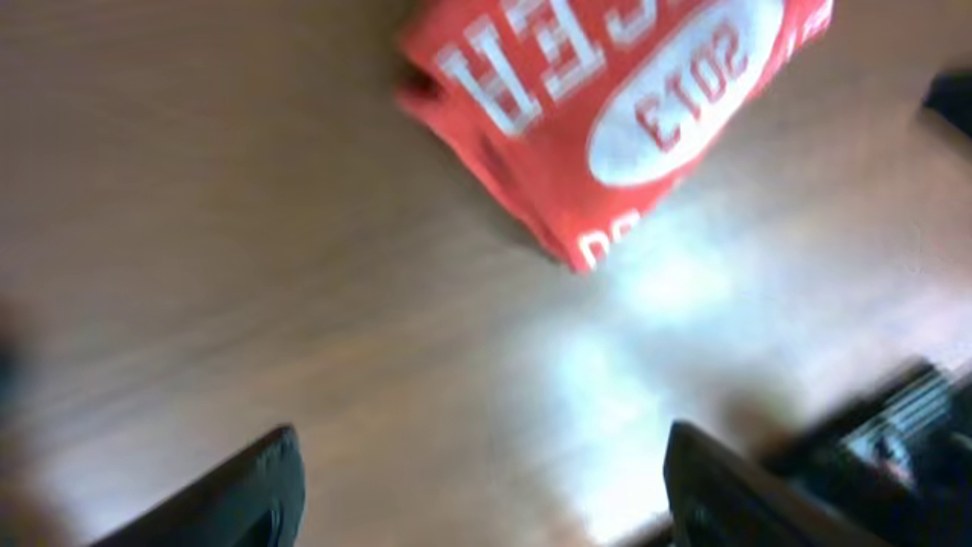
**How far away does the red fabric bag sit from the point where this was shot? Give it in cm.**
26.8

